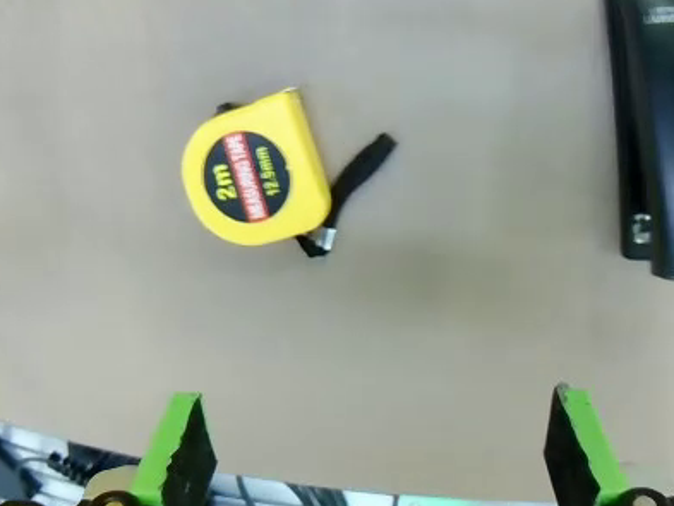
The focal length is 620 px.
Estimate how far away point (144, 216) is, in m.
0.289
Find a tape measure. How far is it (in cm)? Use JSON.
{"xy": [252, 165], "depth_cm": 25.3}
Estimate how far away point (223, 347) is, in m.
0.304
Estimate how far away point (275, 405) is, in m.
0.311
